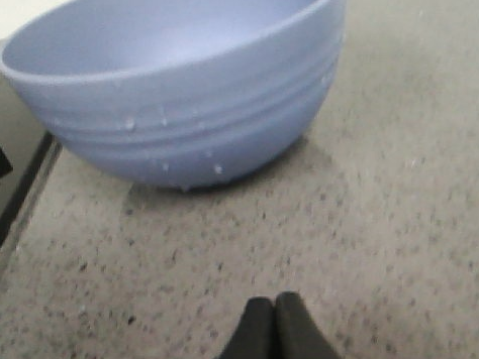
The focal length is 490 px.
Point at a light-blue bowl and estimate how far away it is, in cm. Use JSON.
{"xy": [183, 76], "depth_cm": 15.8}
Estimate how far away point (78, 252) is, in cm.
21.0
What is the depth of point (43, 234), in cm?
22.6
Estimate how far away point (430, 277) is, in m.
0.166
